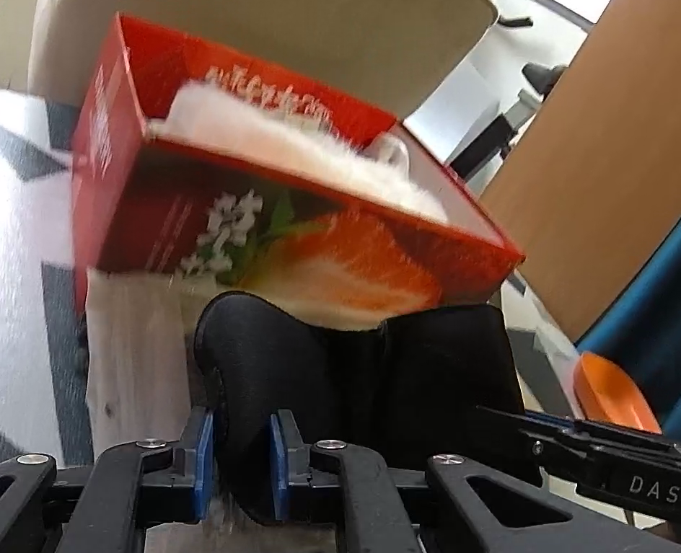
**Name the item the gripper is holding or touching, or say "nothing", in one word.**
Mask

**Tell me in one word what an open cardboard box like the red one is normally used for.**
Storage

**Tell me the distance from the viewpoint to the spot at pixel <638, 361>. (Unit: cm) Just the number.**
69.6

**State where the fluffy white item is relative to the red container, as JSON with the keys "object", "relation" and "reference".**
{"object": "fluffy white item", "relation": "in", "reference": "red box"}

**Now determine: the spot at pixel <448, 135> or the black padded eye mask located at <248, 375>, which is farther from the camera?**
spot at pixel <448, 135>

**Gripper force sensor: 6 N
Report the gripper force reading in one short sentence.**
The gripper force reading is 6 N.

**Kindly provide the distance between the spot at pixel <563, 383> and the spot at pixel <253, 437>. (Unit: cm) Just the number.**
54.7

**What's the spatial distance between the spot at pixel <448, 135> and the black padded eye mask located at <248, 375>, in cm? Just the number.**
144.2

